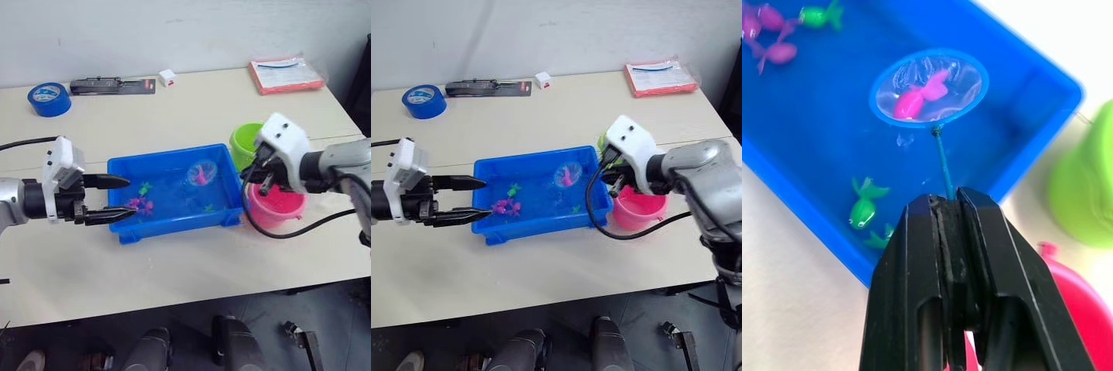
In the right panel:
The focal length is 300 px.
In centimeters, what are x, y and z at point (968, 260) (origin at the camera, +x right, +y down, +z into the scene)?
(0.9, 1.6, 6.6)

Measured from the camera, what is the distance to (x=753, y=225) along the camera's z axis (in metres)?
0.236

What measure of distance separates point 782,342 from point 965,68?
228 mm

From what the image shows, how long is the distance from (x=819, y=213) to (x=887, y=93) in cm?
10.1

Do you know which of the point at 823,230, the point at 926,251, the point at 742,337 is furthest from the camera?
the point at 742,337

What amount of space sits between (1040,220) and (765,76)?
0.260 metres

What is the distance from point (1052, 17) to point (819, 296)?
0.364 meters

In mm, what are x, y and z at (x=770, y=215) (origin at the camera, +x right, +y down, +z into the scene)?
(-126, 24, 239)

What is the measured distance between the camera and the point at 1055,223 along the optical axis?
0.253 metres

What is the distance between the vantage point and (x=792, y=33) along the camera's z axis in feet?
0.859

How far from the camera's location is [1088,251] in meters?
0.250

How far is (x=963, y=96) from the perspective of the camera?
192 mm

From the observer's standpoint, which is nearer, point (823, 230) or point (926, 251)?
point (926, 251)

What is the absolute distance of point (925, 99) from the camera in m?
0.202

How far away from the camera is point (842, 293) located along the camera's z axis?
0.226 metres

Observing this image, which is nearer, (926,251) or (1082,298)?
(926,251)

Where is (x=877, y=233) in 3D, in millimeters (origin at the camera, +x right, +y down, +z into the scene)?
(-38, 36, 230)

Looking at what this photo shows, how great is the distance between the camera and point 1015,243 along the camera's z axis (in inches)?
2.56

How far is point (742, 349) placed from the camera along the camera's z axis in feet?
0.691

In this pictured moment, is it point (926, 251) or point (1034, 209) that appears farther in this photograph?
point (1034, 209)

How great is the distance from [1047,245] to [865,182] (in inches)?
5.36

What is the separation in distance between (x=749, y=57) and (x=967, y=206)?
0.263 metres

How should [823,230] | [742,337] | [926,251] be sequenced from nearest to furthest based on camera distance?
[926,251], [823,230], [742,337]
